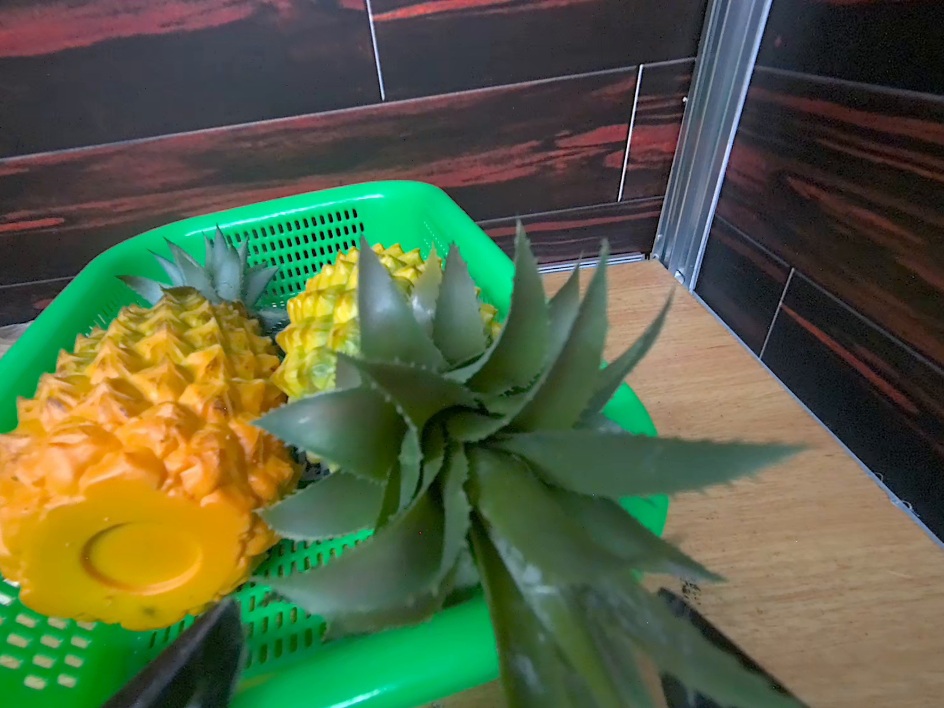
Under 5 centimeters from my fingertips to the pineapple @ x=132, y=474? Write 1 for yes and 0 for no.
0
